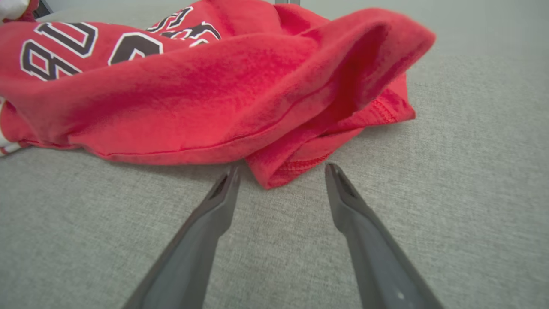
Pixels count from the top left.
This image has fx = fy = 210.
Q: Can you tell if the spot at (450, 268) is more than 2in away from the camera? (yes/no)
A: Yes
Q: How far is the spot at (40, 230) away from the spot at (450, 268), in inches? Just the number.
A: 8.7
Q: How far is the spot at (412, 243) from where the picture was taken, in inches? Just the number.
A: 4.0
Q: Please verify whether the lens is less than 3in from the spot at (364, 149). (yes/no)
A: No
